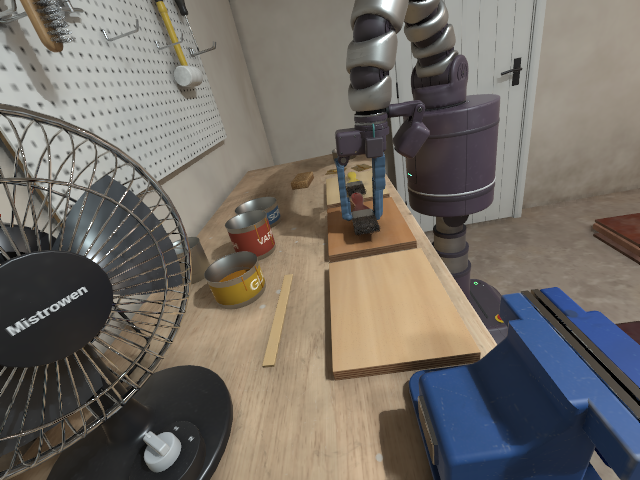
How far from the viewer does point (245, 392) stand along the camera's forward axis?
0.40 meters

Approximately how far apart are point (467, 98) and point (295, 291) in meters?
0.89

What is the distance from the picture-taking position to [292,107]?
6.730ft

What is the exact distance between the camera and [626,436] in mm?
174

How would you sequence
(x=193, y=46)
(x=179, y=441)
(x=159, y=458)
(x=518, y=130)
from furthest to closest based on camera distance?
(x=518, y=130) > (x=193, y=46) > (x=179, y=441) > (x=159, y=458)

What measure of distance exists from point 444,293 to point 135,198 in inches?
16.63

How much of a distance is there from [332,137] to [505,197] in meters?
1.35

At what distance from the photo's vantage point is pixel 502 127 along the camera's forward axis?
2003mm

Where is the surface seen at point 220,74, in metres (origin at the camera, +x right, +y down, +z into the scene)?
(-0.463, -0.770, 1.408)

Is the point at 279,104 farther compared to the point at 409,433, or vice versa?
the point at 279,104

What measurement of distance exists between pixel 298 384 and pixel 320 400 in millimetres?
39

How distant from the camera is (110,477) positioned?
0.31 meters

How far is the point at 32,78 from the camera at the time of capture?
18.37 inches

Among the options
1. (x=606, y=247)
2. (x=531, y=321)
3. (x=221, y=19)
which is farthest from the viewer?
(x=606, y=247)

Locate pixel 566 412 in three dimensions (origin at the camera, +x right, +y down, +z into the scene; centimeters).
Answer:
(16.4, 11.5, 20.2)

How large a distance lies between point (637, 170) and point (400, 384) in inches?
118.43

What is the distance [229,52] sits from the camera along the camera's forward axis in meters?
1.61

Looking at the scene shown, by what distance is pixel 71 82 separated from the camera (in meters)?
0.54

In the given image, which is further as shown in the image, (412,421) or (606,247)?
(606,247)

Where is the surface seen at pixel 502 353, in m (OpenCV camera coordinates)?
(0.161, 0.100, 0.267)

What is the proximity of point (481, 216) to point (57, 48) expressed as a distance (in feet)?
8.11

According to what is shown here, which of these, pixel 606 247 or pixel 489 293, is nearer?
pixel 489 293

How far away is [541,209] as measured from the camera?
2324 mm
